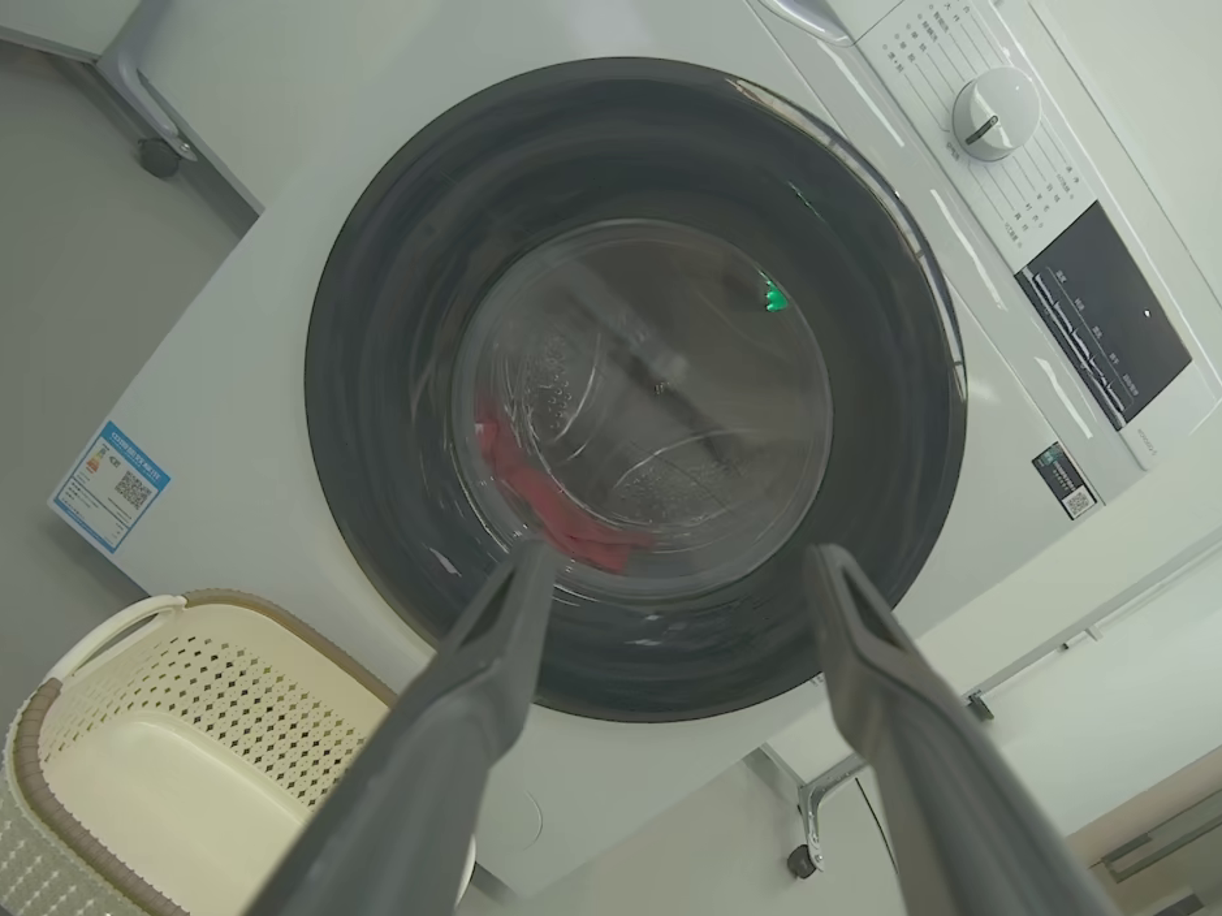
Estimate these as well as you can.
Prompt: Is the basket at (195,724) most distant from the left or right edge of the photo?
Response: Right.

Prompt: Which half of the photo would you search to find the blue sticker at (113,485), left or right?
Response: Left.

